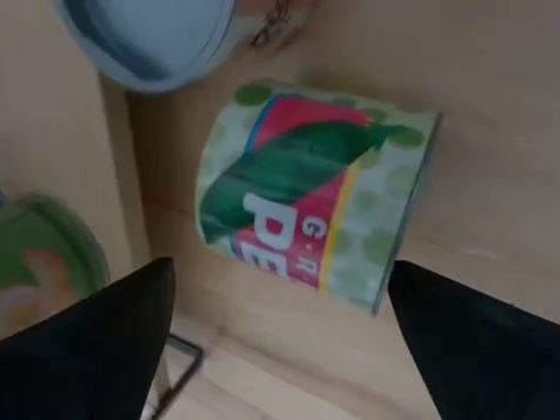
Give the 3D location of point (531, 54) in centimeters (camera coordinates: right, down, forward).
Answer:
(7.1, -4.4, 11.1)

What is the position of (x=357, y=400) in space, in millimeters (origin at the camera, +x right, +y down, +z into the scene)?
(42, 105, 209)

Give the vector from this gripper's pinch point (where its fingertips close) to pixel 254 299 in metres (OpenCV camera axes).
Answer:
(-0.018, 0.030, 0.100)

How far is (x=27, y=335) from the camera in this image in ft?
0.194

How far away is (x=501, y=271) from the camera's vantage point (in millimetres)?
143

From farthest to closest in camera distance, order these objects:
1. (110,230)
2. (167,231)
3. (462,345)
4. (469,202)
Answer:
(167,231)
(110,230)
(469,202)
(462,345)

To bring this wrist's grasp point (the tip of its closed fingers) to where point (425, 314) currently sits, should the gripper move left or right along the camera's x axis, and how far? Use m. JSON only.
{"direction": "right", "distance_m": 0.031}

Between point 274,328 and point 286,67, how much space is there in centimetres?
14.0

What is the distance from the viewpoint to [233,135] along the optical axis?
4.19 inches

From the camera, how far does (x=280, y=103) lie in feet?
0.349

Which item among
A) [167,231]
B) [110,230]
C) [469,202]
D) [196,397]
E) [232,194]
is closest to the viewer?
[232,194]

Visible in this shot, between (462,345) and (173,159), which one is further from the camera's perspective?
(173,159)

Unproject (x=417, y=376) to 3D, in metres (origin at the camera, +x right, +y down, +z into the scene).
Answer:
(0.065, 0.079, 0.182)

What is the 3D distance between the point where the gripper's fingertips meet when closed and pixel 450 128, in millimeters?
73

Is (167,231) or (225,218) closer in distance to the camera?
(225,218)

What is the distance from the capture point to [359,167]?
3.70 inches

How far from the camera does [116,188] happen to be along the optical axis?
0.502ft

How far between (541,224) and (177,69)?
4.93 inches

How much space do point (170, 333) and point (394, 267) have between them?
20.3cm

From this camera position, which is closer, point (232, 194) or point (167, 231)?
point (232, 194)

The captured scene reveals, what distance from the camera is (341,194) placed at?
95mm

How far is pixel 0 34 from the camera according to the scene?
0.141 m

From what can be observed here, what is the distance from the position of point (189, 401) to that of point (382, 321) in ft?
0.653

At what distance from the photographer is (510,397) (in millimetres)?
68

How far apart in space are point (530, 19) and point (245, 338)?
0.658ft

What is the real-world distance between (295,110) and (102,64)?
6.2cm

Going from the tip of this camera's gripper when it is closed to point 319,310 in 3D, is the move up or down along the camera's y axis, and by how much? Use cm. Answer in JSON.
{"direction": "down", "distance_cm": 3.1}
